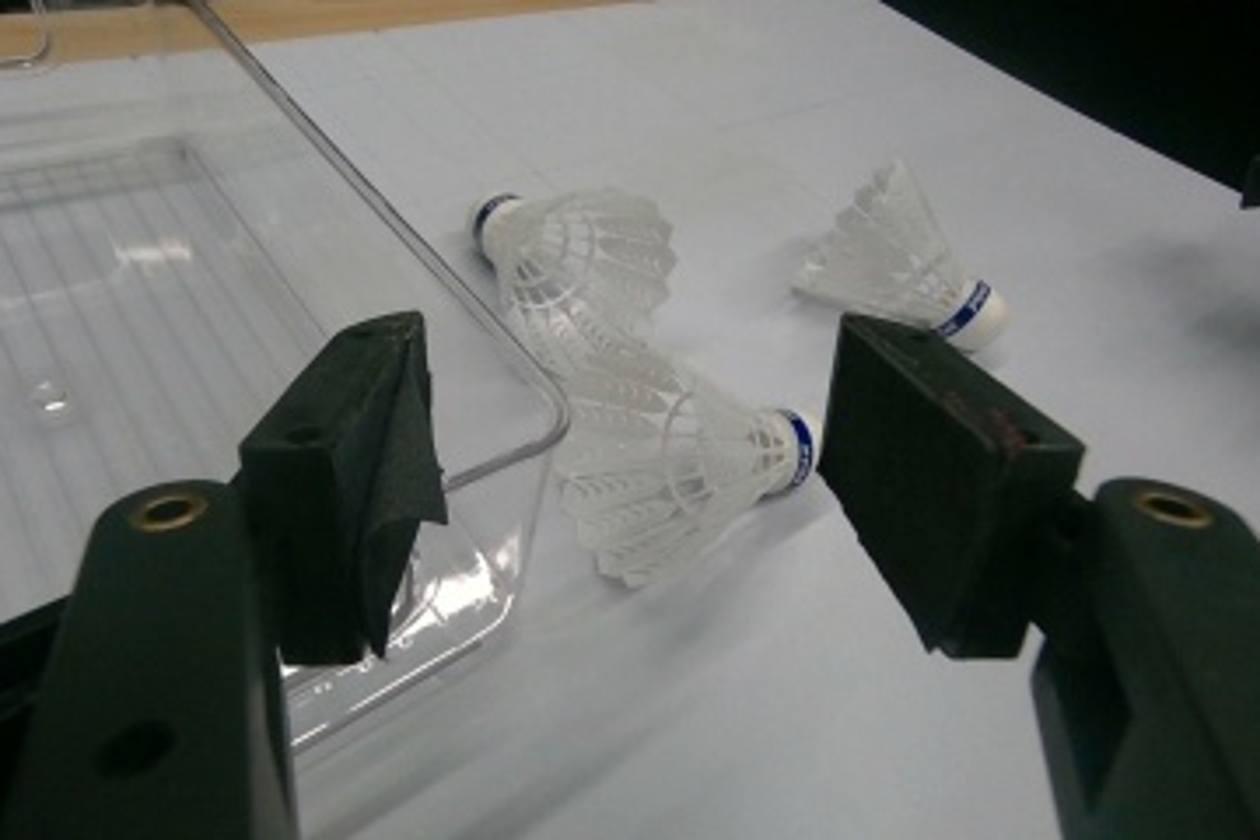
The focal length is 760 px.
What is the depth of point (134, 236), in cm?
26.5
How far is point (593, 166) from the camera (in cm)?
35.2
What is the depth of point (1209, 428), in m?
0.304
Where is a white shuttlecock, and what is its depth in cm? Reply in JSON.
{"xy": [883, 271], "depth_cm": 28.3}
